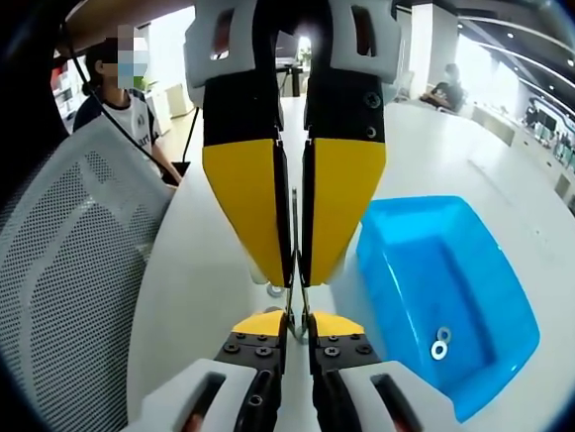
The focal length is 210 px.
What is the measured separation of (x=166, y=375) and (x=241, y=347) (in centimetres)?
10.5

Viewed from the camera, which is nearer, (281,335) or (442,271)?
(281,335)

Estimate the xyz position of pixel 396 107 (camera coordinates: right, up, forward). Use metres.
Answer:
(0.380, 0.390, 0.600)

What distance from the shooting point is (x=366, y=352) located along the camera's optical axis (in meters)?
0.06

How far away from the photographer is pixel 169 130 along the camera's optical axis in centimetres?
278.8

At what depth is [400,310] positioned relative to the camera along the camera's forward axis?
10.2cm

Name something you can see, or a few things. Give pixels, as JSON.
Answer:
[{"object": "thin metal tweezers", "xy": [295, 229]}, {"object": "person", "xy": [130, 105]}]

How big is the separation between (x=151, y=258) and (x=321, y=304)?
174 millimetres

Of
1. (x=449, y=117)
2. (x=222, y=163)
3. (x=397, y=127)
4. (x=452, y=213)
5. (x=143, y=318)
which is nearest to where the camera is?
(x=222, y=163)

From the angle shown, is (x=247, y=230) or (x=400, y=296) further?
(x=400, y=296)

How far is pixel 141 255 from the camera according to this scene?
19.9 centimetres

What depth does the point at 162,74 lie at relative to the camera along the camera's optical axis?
2842mm

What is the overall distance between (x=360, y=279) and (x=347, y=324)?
3.27 inches

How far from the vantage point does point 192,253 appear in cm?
19.0

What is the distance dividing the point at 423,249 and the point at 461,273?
0.05 m

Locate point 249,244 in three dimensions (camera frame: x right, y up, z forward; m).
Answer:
(-0.011, -0.008, 0.061)

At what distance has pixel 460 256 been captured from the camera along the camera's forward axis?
0.15 meters

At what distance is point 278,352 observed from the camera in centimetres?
6.8
